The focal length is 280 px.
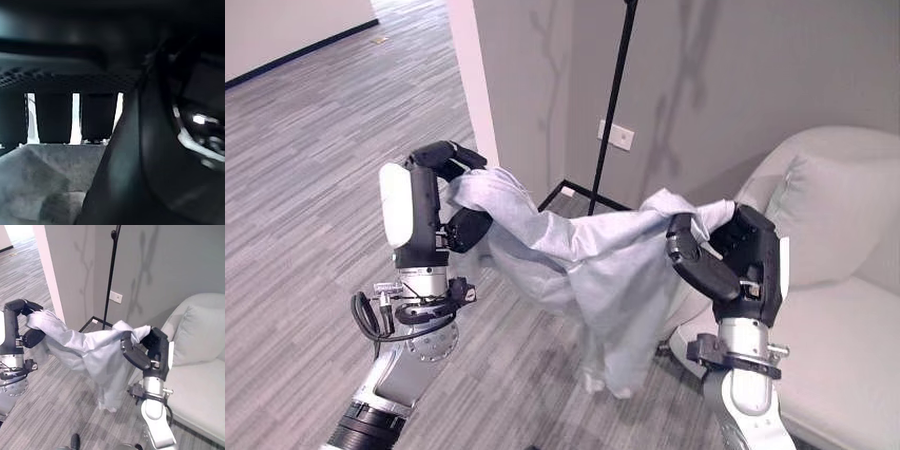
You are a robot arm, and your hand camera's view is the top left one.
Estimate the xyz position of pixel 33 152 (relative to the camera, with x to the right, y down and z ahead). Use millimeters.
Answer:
(-33, 17, 116)

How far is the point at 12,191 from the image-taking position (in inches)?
4.19

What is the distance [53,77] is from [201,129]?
43mm

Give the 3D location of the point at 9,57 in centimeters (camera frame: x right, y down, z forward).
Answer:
(-2.3, -1.2, 6.3)

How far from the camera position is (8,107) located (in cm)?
11.8

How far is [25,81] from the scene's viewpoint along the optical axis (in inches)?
3.36

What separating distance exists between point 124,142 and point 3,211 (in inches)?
2.32

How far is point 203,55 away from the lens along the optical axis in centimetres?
6.5

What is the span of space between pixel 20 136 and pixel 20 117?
1.2 centimetres

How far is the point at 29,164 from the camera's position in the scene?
0.371ft

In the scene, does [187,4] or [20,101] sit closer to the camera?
[187,4]

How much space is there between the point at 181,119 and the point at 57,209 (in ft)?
0.219

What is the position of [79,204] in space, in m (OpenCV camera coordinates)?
(-0.013, 0.037, 0.110)

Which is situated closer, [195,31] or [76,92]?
[195,31]

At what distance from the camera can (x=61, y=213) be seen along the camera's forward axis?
0.351 ft

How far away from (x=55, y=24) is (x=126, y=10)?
0.047 ft

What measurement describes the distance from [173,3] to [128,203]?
4.8cm

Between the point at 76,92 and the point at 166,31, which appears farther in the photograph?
the point at 76,92

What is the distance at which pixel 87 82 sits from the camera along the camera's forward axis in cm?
8.7

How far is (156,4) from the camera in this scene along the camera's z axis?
5.5cm

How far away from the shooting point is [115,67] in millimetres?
72
